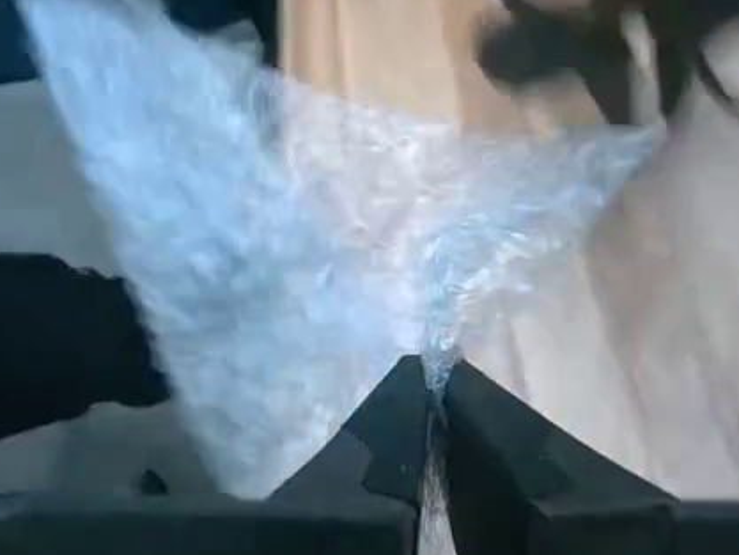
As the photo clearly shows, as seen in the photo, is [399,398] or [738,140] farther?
[738,140]

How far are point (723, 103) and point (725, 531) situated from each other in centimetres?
42.4

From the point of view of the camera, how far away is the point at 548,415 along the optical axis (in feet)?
0.998

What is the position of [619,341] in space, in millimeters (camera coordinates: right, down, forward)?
(138, 35, 316)

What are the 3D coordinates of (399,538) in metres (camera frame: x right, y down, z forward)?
(0.002, 0.016, 0.034)

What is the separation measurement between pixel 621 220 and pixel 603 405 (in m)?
0.117

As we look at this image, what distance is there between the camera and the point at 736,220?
335mm

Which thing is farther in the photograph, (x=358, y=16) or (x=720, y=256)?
(x=358, y=16)

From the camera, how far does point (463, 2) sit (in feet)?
1.580

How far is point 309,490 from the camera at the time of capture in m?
0.058

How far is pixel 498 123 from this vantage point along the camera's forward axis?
407 millimetres

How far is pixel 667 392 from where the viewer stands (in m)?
0.297

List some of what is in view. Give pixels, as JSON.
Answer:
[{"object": "bubble wrap", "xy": [280, 236]}]

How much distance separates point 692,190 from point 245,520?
383 mm

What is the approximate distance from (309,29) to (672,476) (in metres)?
0.439

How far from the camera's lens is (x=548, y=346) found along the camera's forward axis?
0.323 m

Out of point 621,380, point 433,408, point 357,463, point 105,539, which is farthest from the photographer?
point 621,380

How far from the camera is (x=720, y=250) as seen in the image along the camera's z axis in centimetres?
32.8
